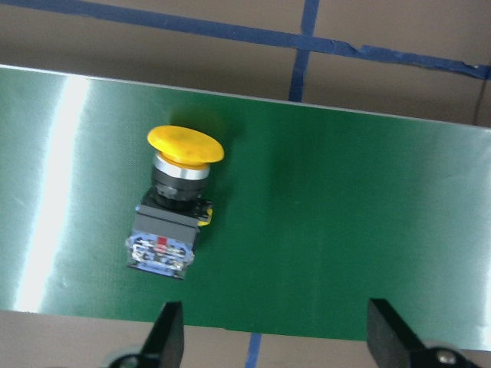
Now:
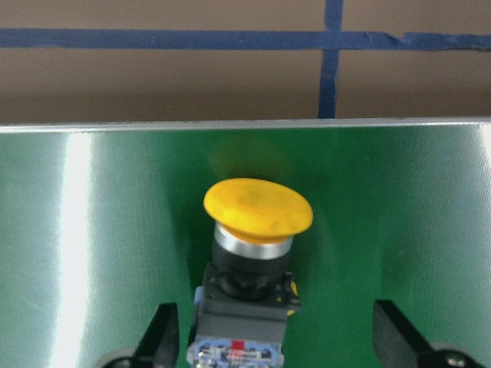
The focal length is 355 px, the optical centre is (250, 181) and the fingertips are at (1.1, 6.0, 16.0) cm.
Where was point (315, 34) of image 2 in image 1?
[292, 36]
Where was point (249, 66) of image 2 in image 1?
[237, 53]
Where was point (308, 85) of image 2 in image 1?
[282, 75]
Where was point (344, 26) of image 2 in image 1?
[316, 33]
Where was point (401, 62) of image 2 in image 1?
[357, 68]
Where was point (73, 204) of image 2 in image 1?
[61, 130]
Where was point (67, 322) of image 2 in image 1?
[44, 218]
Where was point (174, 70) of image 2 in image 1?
[177, 48]
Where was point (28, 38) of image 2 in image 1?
[69, 7]
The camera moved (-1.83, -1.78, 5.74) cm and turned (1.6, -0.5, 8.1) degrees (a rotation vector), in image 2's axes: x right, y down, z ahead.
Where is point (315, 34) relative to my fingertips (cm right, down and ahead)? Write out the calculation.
Match in image 1: (292, 36)
Lens distortion: small
Without the rotation = (292, 36) rotated by (-1.6, 0.5, -8.1) degrees = (275, 43)
Disparity in x = 275 - 315 = -40 px
Pixels from centre = 275 - 250 = 25 px
Depth = (focal length × move right - pixels from centre × move ahead) / disparity = (355 × (-1.83) - 25 × 5.74) / (-40) = (-649.65 - 143.5) / (-40) = -793.15 / (-40) = 19.8 cm
Right of the camera = (x - centre x) × depth / focal length = (315 - 250) × 19.8 / 355 = 3.6 cm
Down from the camera = (y - centre y) × depth / focal length = (34 - 181) × 19.8 / 355 = -8.2 cm
From the fingertips = (right, down, depth) - fingertips = (3.6, -8.2, 19.8) - (1.1, 6.0, 16.0) = (2.5, -14.2, 3.8) cm
Would closing now pinch that exact spot? no
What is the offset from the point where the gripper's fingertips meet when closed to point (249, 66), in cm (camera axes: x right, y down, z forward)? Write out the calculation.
Match in image 1: (237, 53)
Lens distortion: small
Without the rotation = (237, 53) rotated by (-1.6, 0.5, -8.1) degrees = (223, 67)
Disparity in x = 223 - 249 = -26 px
Pixels from centre = 223 - 250 = -27 px
Depth = (focal length × move right - pixels from centre × move ahead) / disparity = (355 × (-1.83) - (-27) × 5.74) / (-26) = (-649.65 - (-154.98)) / (-26) = -494.67 / (-26) = 19.0 cm
Right of the camera = (x - centre x) × depth / focal length = (249 - 250) × 19.0 / 355 = -0.1 cm
Down from the camera = (y - centre y) × depth / focal length = (66 - 181) × 19.0 / 355 = -6.2 cm
From the fingertips = (right, down, depth) - fingertips = (-0.1, -6.2, 19.0) - (1.1, 6.0, 16.0) = (-1.2, -12.2, 3.0) cm
Would closing now pinch that exact spot? no
